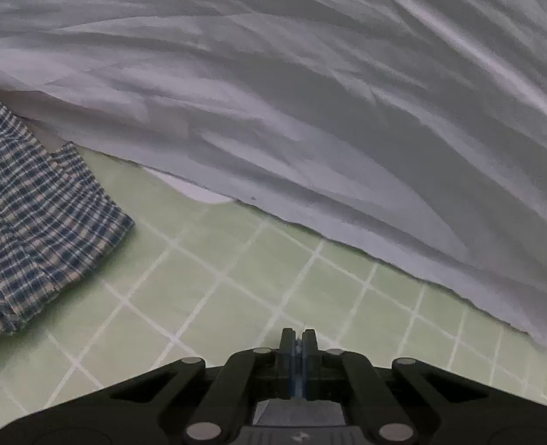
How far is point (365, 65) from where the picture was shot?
0.141 meters

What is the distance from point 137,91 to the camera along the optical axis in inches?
7.44

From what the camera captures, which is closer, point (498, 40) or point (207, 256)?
point (498, 40)

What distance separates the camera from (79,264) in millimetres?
146

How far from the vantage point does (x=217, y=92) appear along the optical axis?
181 millimetres

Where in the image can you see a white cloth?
(344,94)

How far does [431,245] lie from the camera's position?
0.184 m

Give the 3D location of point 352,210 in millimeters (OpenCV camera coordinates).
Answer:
(47, -7, 192)

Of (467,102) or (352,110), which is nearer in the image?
(467,102)

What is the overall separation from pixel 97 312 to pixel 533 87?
234 millimetres

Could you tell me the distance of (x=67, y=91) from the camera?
191mm

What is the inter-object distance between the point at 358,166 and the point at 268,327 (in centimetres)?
9.9

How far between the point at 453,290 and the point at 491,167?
0.087m

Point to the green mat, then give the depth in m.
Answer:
(230,291), 0.167 m

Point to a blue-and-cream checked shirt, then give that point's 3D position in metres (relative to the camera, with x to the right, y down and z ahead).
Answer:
(24, 221), at (-0.136, -0.005, 0.142)

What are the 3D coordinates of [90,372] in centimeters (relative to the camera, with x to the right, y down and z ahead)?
(-9.1, 6.9, 12.9)

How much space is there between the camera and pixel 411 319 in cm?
17.1

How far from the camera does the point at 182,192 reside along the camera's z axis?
19.9 centimetres

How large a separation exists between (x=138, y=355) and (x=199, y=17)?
0.587 ft
